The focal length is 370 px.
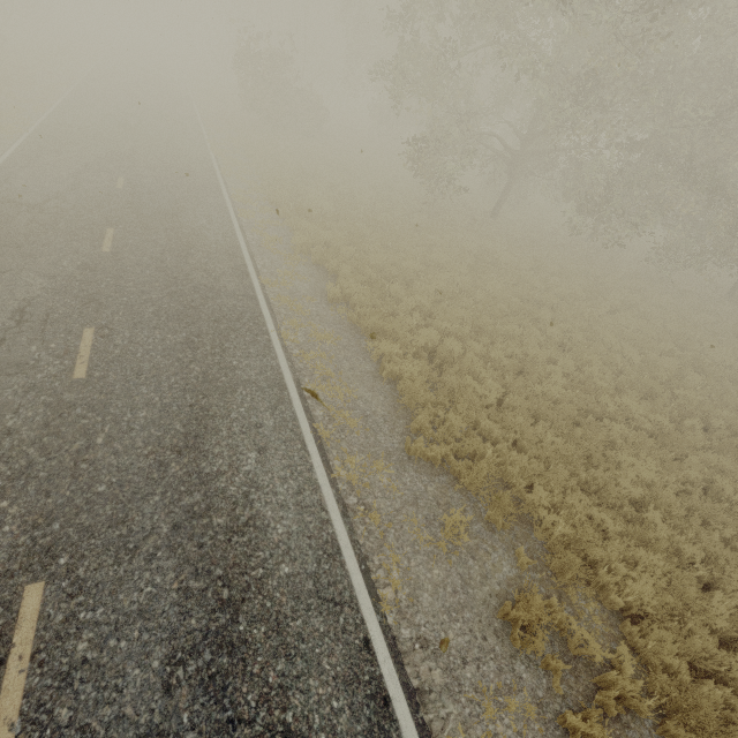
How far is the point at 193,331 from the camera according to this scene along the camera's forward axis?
8172 millimetres

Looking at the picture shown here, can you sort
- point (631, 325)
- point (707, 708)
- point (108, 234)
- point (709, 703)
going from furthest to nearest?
point (631, 325) → point (108, 234) → point (707, 708) → point (709, 703)

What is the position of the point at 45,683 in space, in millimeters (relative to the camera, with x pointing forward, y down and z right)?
(3641, 3100, -3191)

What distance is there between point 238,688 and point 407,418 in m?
5.19

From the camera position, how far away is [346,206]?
16.9 m

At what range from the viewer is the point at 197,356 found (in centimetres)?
761

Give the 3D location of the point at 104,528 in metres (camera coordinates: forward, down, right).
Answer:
(4.79, 2.07, -3.44)

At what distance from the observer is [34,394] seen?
605cm

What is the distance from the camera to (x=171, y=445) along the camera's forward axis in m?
5.92

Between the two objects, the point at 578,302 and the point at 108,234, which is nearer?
the point at 108,234

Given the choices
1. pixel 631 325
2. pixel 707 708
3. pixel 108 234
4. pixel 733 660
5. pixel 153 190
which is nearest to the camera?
pixel 707 708

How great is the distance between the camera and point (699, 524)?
23.1 ft

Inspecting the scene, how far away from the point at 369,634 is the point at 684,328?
56.6 feet

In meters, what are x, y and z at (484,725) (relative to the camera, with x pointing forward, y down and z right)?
(4.37, 4.22, 1.37)

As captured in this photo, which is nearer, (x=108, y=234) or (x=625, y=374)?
(x=108, y=234)

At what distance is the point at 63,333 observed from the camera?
23.7 ft

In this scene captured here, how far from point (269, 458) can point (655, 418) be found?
9.75 metres

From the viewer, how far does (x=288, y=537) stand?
5301 millimetres

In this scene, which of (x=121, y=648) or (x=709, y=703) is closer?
(x=121, y=648)

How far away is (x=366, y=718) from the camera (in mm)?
4043

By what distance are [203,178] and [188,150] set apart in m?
4.20

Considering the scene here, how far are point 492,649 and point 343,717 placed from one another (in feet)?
7.21
